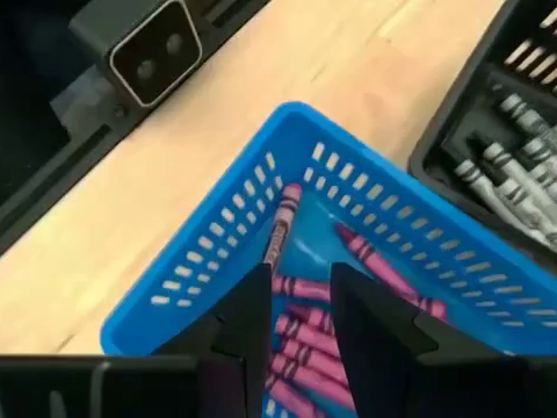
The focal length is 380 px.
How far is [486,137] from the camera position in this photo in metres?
0.196

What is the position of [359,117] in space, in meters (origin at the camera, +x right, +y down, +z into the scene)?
(0.043, -0.049, 0.202)

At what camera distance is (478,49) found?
149 mm

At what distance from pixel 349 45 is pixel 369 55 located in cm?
1.2

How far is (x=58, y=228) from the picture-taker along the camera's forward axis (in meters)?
0.191

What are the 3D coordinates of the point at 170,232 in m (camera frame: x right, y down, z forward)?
(-0.056, 0.012, 0.191)

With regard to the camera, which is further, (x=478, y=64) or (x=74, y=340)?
(x=74, y=340)

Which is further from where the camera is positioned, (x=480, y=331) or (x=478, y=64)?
(x=480, y=331)

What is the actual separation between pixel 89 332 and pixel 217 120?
0.126 m

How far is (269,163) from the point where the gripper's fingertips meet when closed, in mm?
59

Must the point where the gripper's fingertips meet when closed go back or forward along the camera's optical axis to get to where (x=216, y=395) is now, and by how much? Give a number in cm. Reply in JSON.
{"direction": "back", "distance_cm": 7.0}

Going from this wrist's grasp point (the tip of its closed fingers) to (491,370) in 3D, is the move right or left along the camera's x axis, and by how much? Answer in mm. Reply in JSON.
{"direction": "right", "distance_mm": 16}

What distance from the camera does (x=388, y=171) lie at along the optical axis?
13.7 cm

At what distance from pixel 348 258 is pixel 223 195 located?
79 mm

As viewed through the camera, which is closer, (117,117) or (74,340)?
(74,340)

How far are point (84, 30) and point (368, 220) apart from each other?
0.149m

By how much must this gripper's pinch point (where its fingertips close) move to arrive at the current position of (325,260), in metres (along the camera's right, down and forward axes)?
(0.015, 0.006, 0.076)

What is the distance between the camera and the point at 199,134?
201 mm

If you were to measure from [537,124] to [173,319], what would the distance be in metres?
0.200

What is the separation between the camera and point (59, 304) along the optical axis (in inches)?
7.24

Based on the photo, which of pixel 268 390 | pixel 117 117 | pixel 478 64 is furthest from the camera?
pixel 117 117

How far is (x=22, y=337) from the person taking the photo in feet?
0.593

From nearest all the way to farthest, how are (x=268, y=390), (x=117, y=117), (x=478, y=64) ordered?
(x=478, y=64), (x=268, y=390), (x=117, y=117)

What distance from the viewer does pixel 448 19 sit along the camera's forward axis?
0.212 metres

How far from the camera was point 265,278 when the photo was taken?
0.092 m

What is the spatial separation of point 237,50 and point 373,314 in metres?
0.179

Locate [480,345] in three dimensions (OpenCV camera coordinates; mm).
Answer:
(34, 23, 63)
